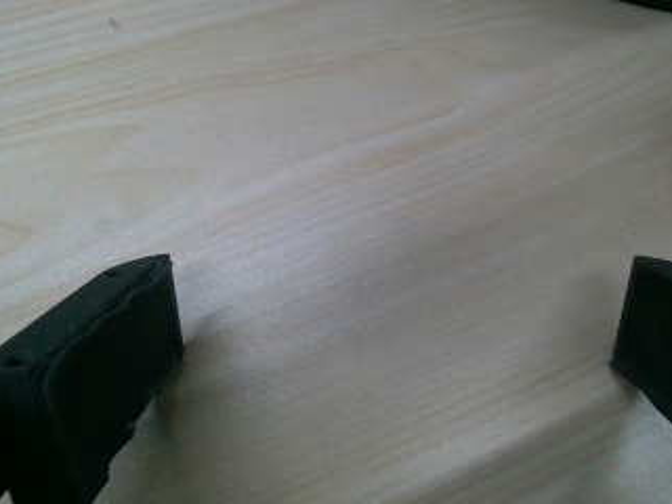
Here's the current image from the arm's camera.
Depth-wise, the spot at (x=259, y=154) or the spot at (x=481, y=303): which comes first?
[A] the spot at (x=481, y=303)
[B] the spot at (x=259, y=154)
A
Range to the spot at (x=614, y=263)?
[A] 5.6cm
[B] 11.2cm
B
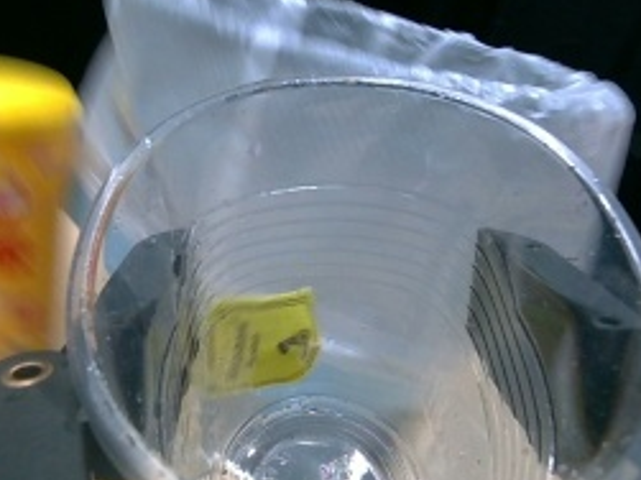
Depth-wise, the spot at (x=639, y=118) or the spot at (x=37, y=269): which comes first?
[A] the spot at (x=37, y=269)
[B] the spot at (x=639, y=118)
A
Range to the spot at (x=42, y=231)?
[A] 49.9cm
[B] 14.3cm
[C] 26.7cm
[D] 93.3cm
C
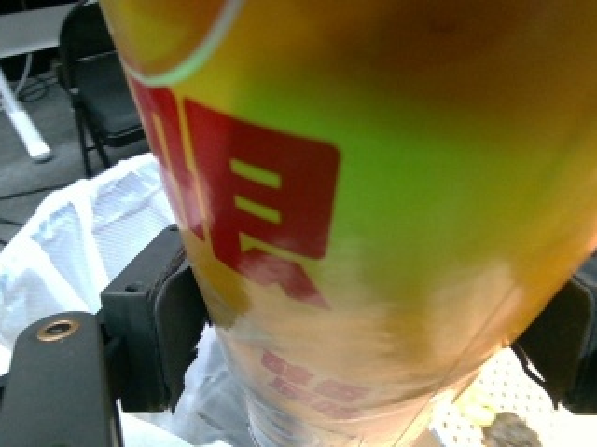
Depth-wise, the spot at (x=122, y=241) or the spot at (x=4, y=135): which comes first?
[A] the spot at (x=122, y=241)
[B] the spot at (x=4, y=135)
A
Range to the spot at (x=17, y=97)?
[A] 125.6cm
[B] 195.6cm
B
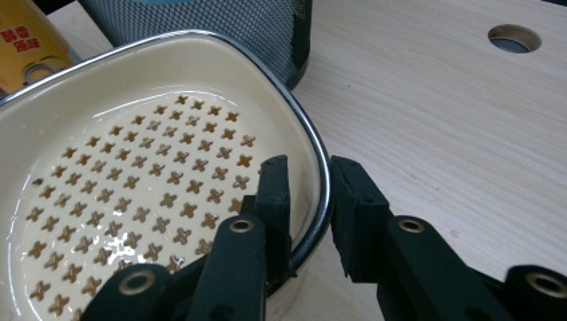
Depth-wise, the spot at (x=169, y=94) or the spot at (x=416, y=238): which comes first?
[A] the spot at (x=416, y=238)
[B] the spot at (x=169, y=94)
A
Range to the spot at (x=348, y=262)?
[A] 20.3cm
[B] 12.7cm
[C] 8.0cm
[D] 32.4cm
C
